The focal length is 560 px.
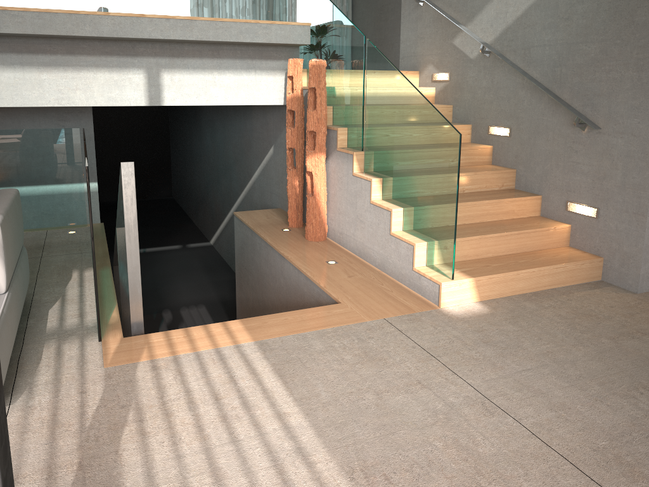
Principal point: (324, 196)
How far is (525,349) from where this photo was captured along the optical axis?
9.98ft

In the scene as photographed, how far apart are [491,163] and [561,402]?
2950mm

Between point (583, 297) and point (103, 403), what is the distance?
120 inches

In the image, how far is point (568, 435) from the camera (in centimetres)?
229

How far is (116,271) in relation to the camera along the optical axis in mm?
5476

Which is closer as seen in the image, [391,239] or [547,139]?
[391,239]

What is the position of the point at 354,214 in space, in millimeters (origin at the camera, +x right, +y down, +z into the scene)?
(251, 152, 4679)

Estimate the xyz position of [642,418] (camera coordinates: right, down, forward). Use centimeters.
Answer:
(137, 96, 242)

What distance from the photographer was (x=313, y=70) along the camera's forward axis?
15.9ft

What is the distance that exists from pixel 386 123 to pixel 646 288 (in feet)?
7.11

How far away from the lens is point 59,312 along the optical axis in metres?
3.49

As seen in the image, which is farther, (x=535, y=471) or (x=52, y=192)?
(x=52, y=192)

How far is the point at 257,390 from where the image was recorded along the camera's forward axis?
2.61 metres

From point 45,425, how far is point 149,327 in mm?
4606

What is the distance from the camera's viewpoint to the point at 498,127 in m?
5.04

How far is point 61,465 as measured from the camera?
2.09m

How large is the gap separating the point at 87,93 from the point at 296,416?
365 centimetres

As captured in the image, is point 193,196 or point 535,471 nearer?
point 535,471

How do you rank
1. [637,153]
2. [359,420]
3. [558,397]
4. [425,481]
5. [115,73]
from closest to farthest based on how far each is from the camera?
1. [425,481]
2. [359,420]
3. [558,397]
4. [637,153]
5. [115,73]

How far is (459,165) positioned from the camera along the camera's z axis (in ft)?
11.4

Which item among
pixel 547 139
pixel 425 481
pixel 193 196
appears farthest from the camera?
pixel 193 196

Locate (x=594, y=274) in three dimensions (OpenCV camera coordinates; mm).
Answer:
(1976, 574, 4103)

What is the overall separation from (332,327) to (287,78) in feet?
9.91
